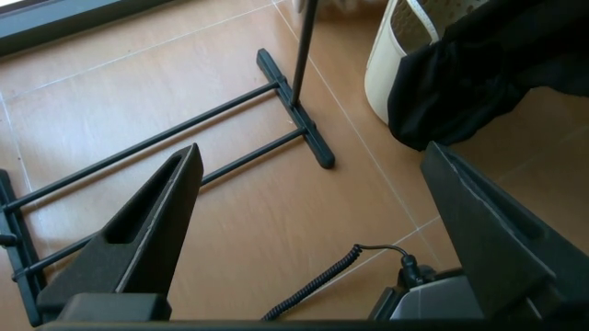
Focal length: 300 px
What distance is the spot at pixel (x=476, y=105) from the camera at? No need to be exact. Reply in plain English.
The spot at pixel (x=476, y=105) sits about 57 centimetres away.
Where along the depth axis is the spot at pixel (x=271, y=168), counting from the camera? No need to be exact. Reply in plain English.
Roughly 81 centimetres from the viewpoint.
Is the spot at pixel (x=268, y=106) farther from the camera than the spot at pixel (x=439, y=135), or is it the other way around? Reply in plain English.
The spot at pixel (x=268, y=106) is the farther one.
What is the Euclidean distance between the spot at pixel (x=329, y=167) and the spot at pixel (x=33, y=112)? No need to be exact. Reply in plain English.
82 centimetres or so.
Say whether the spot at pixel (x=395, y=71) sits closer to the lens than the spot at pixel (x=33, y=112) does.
yes
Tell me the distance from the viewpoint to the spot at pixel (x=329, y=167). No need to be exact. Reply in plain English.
82 centimetres or so.
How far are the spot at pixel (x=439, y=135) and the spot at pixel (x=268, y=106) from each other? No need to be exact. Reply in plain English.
My estimate is 46 centimetres.
